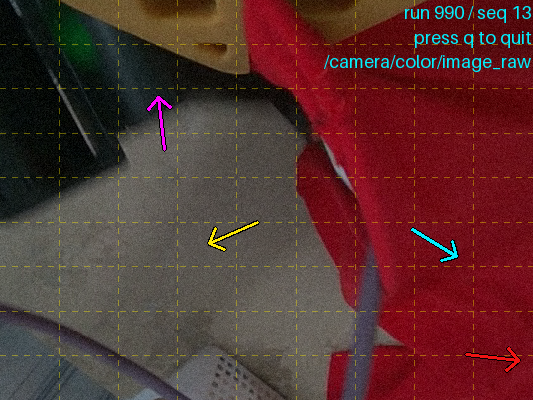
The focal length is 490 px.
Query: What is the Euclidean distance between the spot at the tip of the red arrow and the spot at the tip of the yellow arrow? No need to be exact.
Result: 29 cm
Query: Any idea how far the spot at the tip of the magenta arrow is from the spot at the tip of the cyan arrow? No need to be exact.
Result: 34 cm
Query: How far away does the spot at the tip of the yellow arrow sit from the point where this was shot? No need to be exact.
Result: 46 cm
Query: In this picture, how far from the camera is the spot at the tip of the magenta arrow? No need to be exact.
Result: 11 cm
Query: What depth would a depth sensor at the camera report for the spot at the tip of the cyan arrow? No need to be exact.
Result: 40 cm
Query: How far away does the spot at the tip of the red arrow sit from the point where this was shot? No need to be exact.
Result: 42 cm
